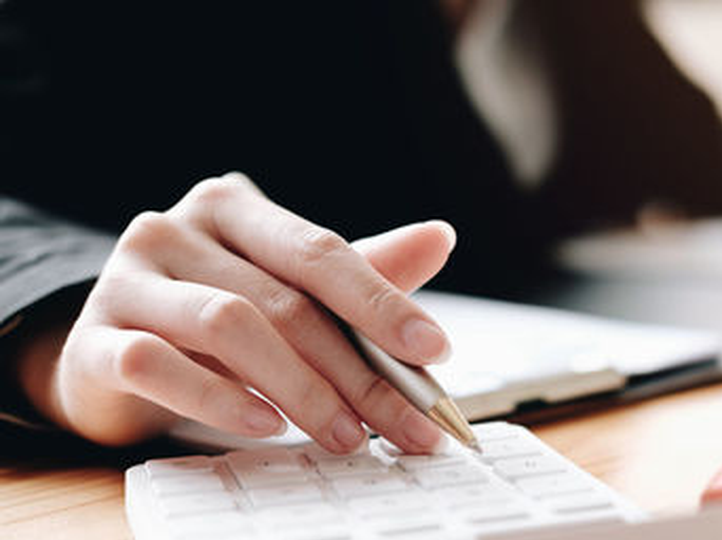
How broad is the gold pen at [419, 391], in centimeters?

0.9 centimeters

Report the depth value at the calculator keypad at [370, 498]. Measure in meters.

0.405 meters

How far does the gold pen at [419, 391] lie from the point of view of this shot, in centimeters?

44.0 centimeters

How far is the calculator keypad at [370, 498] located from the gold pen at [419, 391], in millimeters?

44 millimeters

